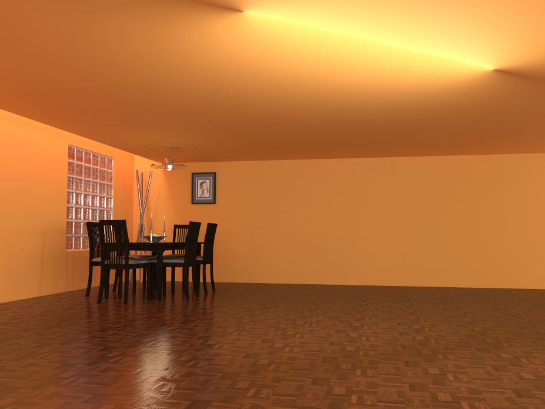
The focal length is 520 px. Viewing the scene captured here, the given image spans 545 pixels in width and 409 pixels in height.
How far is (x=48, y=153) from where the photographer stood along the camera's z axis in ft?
18.8

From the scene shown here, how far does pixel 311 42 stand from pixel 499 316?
279 centimetres

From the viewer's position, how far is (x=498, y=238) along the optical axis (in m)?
6.66

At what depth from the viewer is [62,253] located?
5.97 meters

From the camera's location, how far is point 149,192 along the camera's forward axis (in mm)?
7671

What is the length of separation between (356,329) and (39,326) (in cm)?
223

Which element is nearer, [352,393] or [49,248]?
[352,393]

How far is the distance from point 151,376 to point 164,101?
2.42 m

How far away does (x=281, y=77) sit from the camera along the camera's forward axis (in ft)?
11.6

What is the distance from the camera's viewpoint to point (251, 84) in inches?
145

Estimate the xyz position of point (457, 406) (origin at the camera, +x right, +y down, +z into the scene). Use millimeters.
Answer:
(700, 767, 1970)

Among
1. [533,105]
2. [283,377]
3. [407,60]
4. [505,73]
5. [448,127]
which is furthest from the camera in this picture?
[448,127]

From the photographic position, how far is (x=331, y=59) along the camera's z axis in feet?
10.4

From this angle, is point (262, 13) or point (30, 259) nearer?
point (262, 13)

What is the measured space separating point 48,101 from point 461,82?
10.3 feet

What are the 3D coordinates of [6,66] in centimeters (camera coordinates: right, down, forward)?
(-169, -87, 332)

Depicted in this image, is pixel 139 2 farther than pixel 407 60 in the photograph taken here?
No

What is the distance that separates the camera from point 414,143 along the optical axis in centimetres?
599

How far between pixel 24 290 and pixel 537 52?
16.4ft

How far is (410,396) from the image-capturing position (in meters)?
2.09

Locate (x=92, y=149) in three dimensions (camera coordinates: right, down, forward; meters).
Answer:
(-2.28, -0.70, 6.61)

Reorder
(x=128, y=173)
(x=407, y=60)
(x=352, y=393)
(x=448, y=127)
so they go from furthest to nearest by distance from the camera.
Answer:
(x=128, y=173), (x=448, y=127), (x=407, y=60), (x=352, y=393)

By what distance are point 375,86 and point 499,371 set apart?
2.07 m
